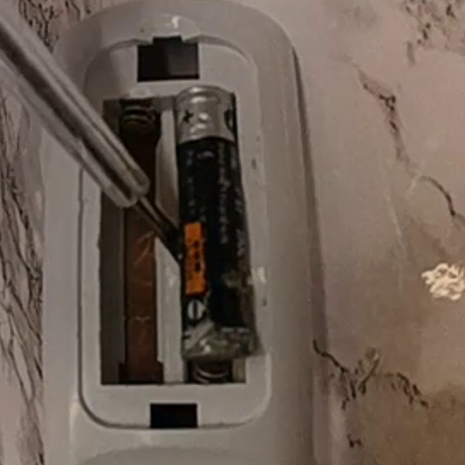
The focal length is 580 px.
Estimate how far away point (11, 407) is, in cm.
21.4
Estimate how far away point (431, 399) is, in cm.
8.5
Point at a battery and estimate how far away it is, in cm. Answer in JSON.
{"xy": [219, 325], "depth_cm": 8.0}
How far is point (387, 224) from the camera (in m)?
0.092
